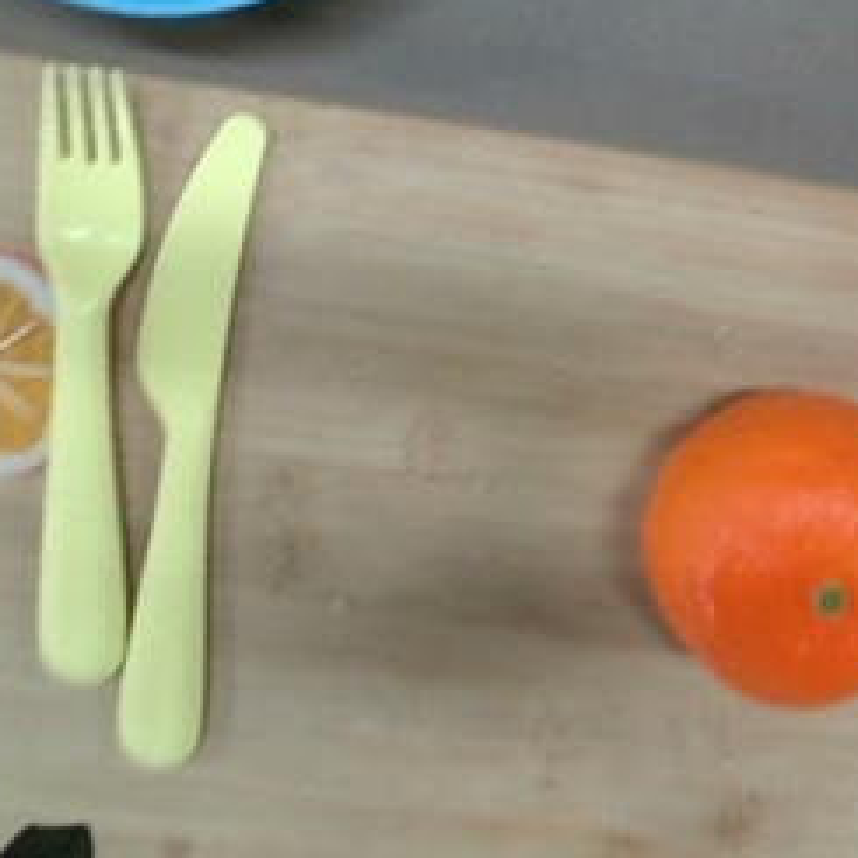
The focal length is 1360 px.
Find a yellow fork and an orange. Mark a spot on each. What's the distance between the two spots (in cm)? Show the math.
Yellow fork: at (89, 134), depth ≈ 33.2 cm
Orange: at (796, 516), depth ≈ 30.2 cm
Gap in the image plane ≈ 19.1 cm
Depth gap = 33.2 - 30.2 = 3.0 cm
Straight-line distance = √(gap in the image plane² + depth gap²) = √(19.1² + 3.0²) = 19.3 cm
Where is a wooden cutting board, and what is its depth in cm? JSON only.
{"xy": [471, 779], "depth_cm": 37.3}
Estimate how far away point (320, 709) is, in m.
0.37
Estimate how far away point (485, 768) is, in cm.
37.2
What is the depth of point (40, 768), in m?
0.37
